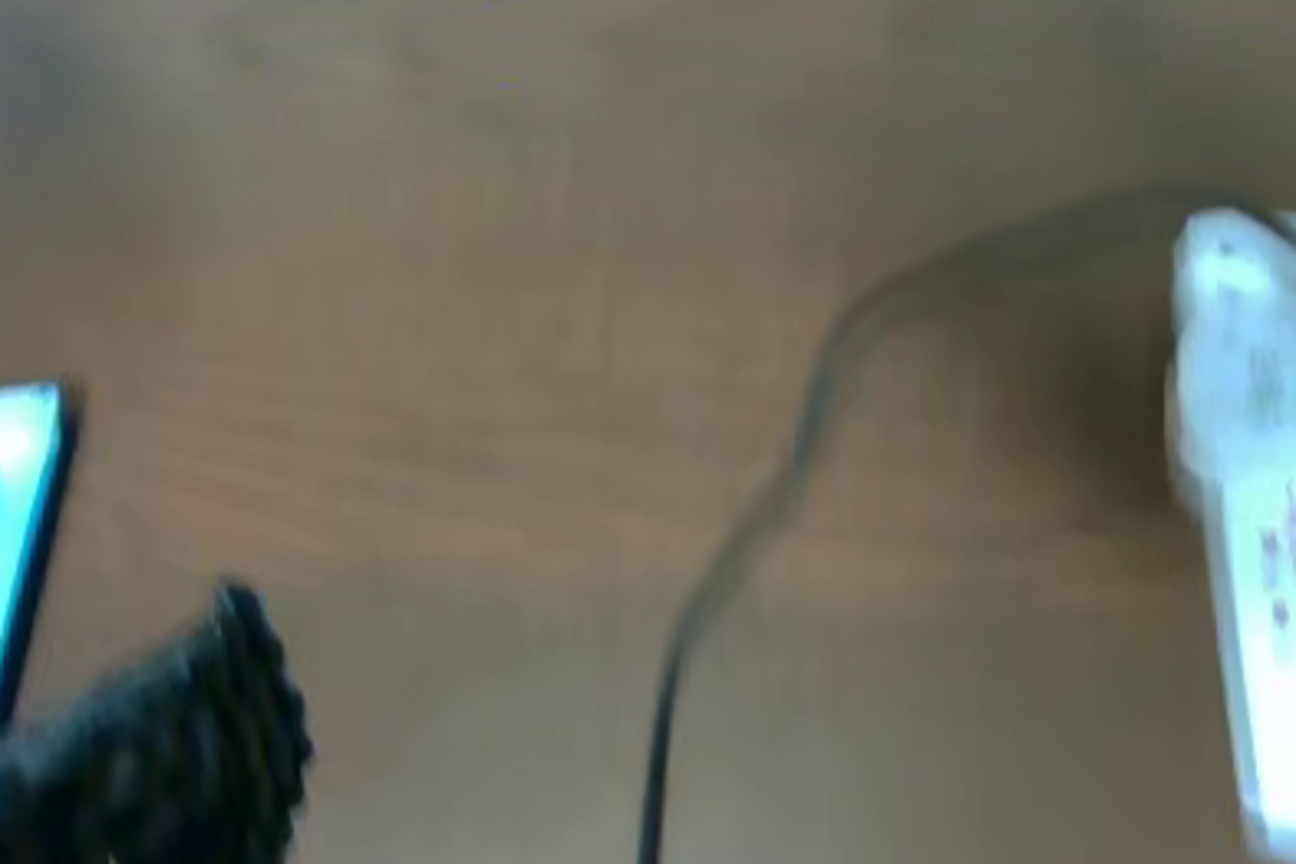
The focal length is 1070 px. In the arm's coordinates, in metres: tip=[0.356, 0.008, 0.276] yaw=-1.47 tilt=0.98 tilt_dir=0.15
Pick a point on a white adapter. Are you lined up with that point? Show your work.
White adapter: pixel (1291, 430)
Spot straight below the gripper: (844, 856)
Error right in the image ≈ 0.140 m
Error up in the image ≈ 0.113 m
Image right, in the arm's axes = (cos(yaw), sin(yaw)) = (cos(-1.47), sin(-1.47)) = (0.101, -0.995)
Image up, in the arm's axes = (-sin(yaw), cos(yaw)) = (0.995, 0.101)
Move = error right × image right + error up × image up = 0.140 × (0.101, -0.995) + 0.113 × (0.995, 0.101) = (0.127, -0.128) m
Target = tip + move = (0.356, 0.008) + (0.127, -0.128) = (0.483, -0.120) m
Distance to move = √(0.127² + (-0.128)²) = 0.180 m
Lined up (within 0.02 m)? 0.180 ≥ 0.02, so no
